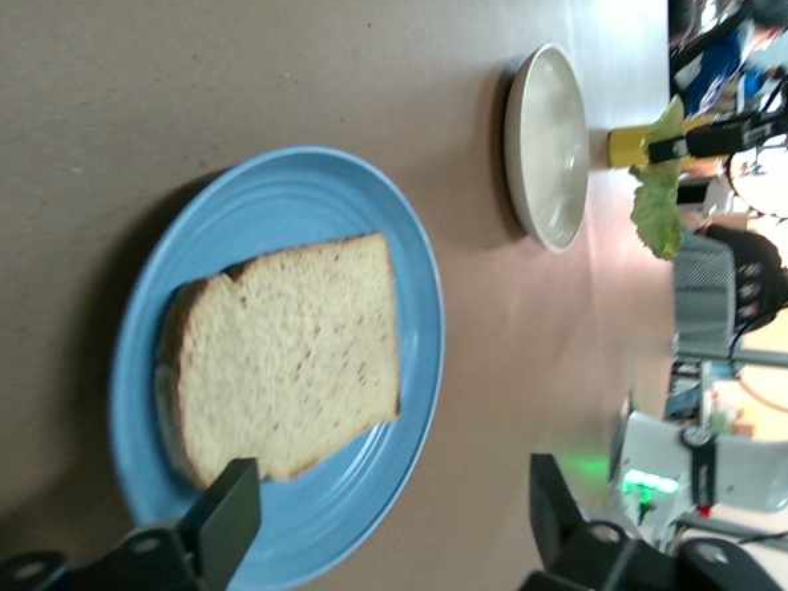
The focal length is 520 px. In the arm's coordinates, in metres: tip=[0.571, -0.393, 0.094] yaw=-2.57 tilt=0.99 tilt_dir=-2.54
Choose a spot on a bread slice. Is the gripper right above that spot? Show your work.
Bread slice: at (279, 368)
Where the gripper would land: (240, 427)
Gap right in the image ≈ 0.021 m
Gap up in the image ≈ 0.020 m
Image right, in the arm's axes = (cos(yaw), sin(yaw)) = (cos(-2.57), sin(-2.57)) = (-0.841, -0.541)
Image up, in the arm's axes = (-sin(yaw), cos(yaw)) = (0.541, -0.841)
Move = gap right × image right + gap up × image up = 0.021 × (-0.841, -0.541) + 0.020 × (0.541, -0.841) = (-0.007, -0.028) m
Target = tip + move = (0.571, -0.393) + (-0.007, -0.028) = (0.564, -0.421) m
Length of the move = √((-0.007)² + (-0.028)²) = 0.029 m
Lined up (within 0.02 m)? 0.029 ≥ 0.02, so no
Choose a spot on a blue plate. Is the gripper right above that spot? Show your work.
Blue plate: at (287, 198)
Where the gripper would land: (240, 427)
Gap right in the image ≈ 0.040 m
Gap up in the image ≈ 0.096 m
Image right, in the arm's axes = (cos(yaw), sin(yaw)) = (cos(-2.57), sin(-2.57)) = (-0.841, -0.541)
Image up, in the arm's axes = (-sin(yaw), cos(yaw)) = (0.541, -0.841)
Move = gap right × image right + gap up × image up = 0.040 × (-0.841, -0.541) + 0.096 × (0.541, -0.841) = (0.018, -0.102) m
Target = tip + move = (0.571, -0.393) + (0.018, -0.102) = (0.589, -0.495) m
Length of the move = √(0.018² + (-0.102)²) = 0.104 m
Lined up (within 0.02 m)? 0.104 ≥ 0.02, so no
